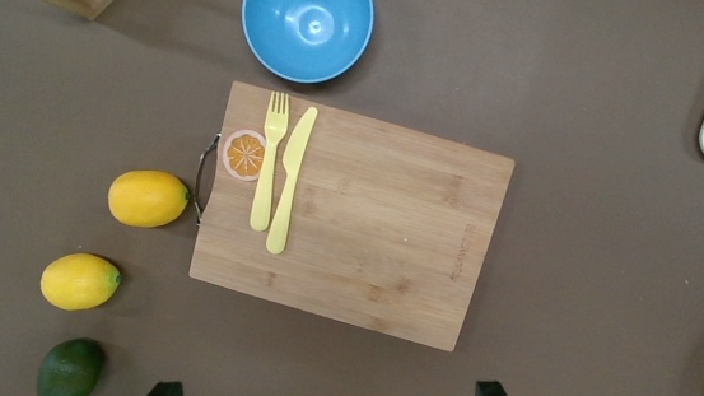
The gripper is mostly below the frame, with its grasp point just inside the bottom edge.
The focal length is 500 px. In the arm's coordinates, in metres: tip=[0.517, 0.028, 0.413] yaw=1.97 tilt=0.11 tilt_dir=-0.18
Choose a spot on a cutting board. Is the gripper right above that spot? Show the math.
Cutting board: at (396, 209)
Going straight down, the gripper lands at: (374, 195)
Error right in the picture ≈ 0.025 m
Error up in the picture ≈ -0.016 m
Picture right, in the arm's axes = (cos(yaw), sin(yaw)) = (cos(1.97), sin(1.97)) = (-0.389, 0.921)
Picture up, in the arm's axes = (-sin(yaw), cos(yaw)) = (-0.921, -0.389)
Move = error right × picture right + error up × picture up = 0.025 × (-0.389, 0.921) + (-0.016) × (-0.921, -0.389) = (0.005, 0.029) m
Target = tip + move = (0.517, 0.028) + (0.005, 0.029) = (0.522, 0.057) m
Length of the move = √(0.005² + 0.029²) = 0.029 m
Lined up (within 0.02 m)? 0.029 ≥ 0.02, so no
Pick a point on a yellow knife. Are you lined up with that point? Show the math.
Yellow knife: at (294, 152)
Going straight down, the gripper lands at: (374, 195)
Error right in the picture ≈ -0.089 m
Error up in the picture ≈ 0.051 m
Picture right, in the arm's axes = (cos(yaw), sin(yaw)) = (cos(1.97), sin(1.97)) = (-0.389, 0.921)
Picture up, in the arm's axes = (-sin(yaw), cos(yaw)) = (-0.921, -0.389)
Move = error right × picture right + error up × picture up = -0.089 × (-0.389, 0.921) + 0.051 × (-0.921, -0.389) = (-0.012, -0.102) m
Target = tip + move = (0.517, 0.028) + (-0.012, -0.102) = (0.505, -0.074) m
Length of the move = √((-0.012)² + (-0.102)²) = 0.103 m
Lined up (within 0.02 m)? 0.103 ≥ 0.02, so no
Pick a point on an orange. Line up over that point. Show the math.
Orange: at (243, 149)
Going straight down, the gripper lands at: (374, 195)
Error right in the picture ≈ -0.147 m
Error up in the picture ≈ 0.055 m
Picture right, in the arm's axes = (cos(yaw), sin(yaw)) = (cos(1.97), sin(1.97)) = (-0.389, 0.921)
Picture up, in the arm's axes = (-sin(yaw), cos(yaw)) = (-0.921, -0.389)
Move = error right × picture right + error up × picture up = -0.147 × (-0.389, 0.921) + 0.055 × (-0.921, -0.389) = (0.007, -0.157) m
Target = tip + move = (0.517, 0.028) + (0.007, -0.157) = (0.524, -0.129) m
Length of the move = √(0.007² + (-0.157)²) = 0.157 m
Already lined up (within 0.02 m)? 0.157 ≥ 0.02, so no
